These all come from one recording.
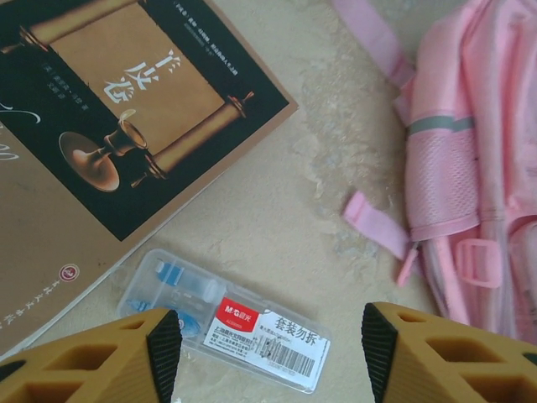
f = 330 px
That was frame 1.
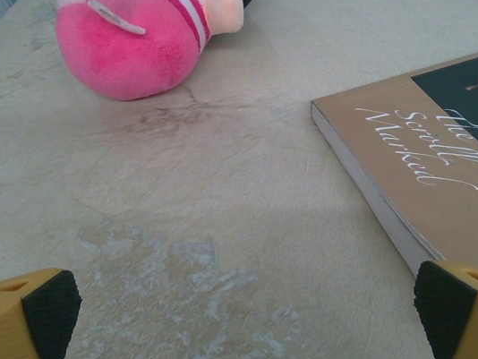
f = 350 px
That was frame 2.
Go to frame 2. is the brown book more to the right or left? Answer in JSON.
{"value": "right"}
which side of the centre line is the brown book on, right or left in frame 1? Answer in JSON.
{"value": "left"}
